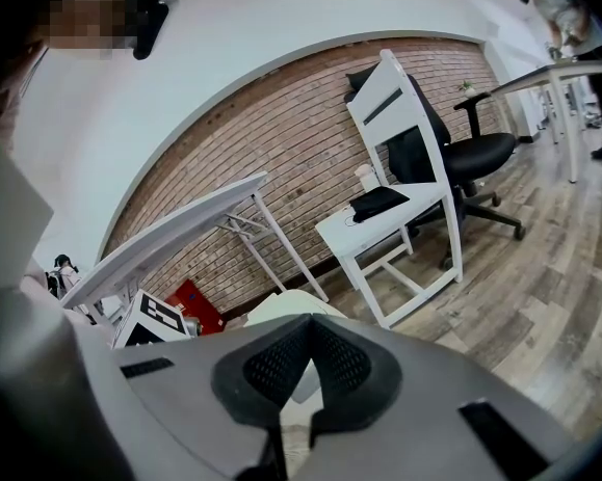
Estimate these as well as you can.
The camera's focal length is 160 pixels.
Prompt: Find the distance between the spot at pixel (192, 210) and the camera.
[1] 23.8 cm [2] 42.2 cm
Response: 2

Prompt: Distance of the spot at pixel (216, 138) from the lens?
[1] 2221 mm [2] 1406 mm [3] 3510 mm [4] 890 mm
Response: 4

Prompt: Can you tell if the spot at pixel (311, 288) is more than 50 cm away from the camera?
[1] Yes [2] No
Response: 1

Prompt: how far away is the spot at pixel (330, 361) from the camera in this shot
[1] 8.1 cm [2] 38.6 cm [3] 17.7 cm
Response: 1

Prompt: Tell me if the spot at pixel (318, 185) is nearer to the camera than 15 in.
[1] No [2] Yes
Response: 1

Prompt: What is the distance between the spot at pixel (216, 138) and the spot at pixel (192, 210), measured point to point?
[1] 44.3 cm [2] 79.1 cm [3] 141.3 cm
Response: 2

